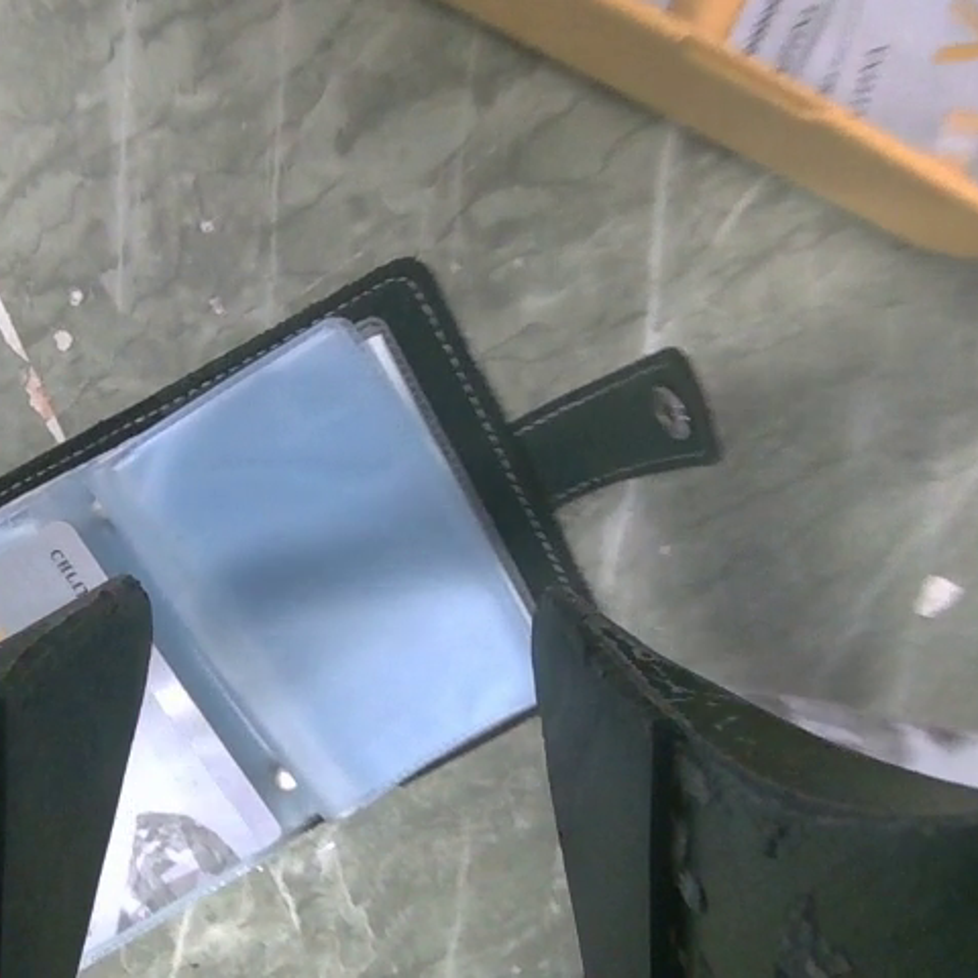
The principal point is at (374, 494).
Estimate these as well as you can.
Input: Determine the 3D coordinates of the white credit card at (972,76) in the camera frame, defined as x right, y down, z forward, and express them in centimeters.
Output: (11.1, -7.8, 16.2)
